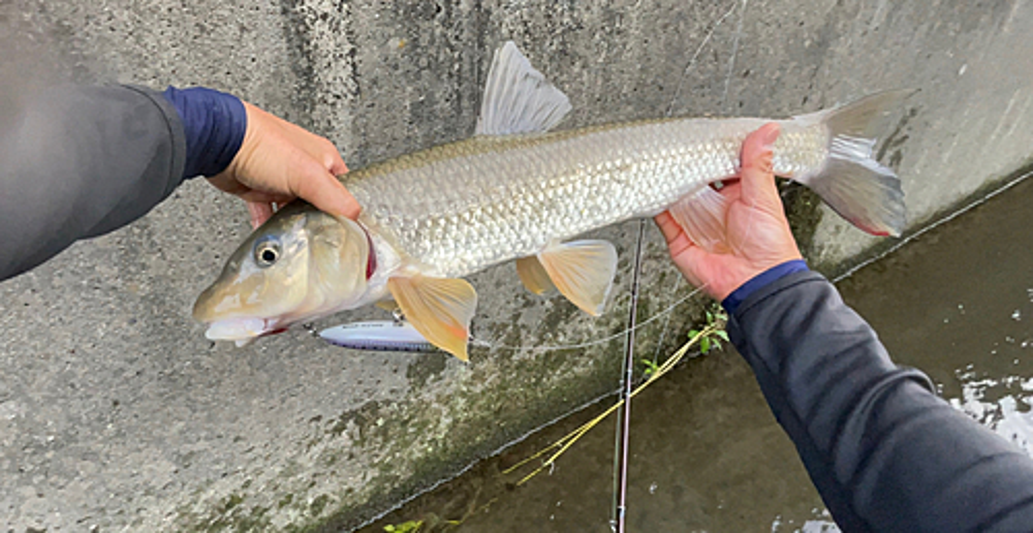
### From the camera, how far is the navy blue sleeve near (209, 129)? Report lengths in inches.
The navy blue sleeve near (209, 129) sits about 20.1 in away.

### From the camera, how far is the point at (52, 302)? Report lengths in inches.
The point at (52, 302) sits about 24.2 in away.

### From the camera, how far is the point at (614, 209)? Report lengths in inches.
The point at (614, 209) sits about 25.4 in away.

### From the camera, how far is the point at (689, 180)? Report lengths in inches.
The point at (689, 180) sits about 25.9 in away.

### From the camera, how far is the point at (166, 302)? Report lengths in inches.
The point at (166, 302) sits about 26.7 in away.

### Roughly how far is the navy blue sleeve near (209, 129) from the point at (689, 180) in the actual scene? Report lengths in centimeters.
Approximately 42.0 cm.

